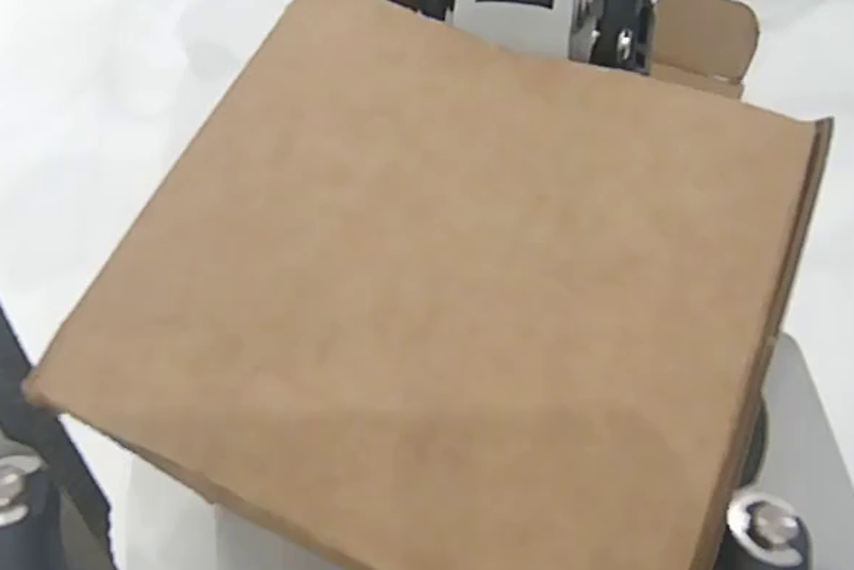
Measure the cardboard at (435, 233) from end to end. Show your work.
Physical size ≈ 8.2 cm
Edges: (208, 121), (757, 392)
Size in pixels = √((757 - 208)² + (392 - 121)²) = 612 px
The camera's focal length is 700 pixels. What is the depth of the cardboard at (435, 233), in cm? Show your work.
Distance = focal length × physical size / size in pixels = 700 × 8.2 / 612 = 9.4 cm
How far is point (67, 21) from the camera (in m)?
0.232
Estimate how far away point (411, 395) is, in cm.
8.2
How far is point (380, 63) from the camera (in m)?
0.104
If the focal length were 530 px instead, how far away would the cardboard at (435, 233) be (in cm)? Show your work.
Distance = focal length × physical size / size in pixels = 530 × 8.2 / 612 = 7.1 cm
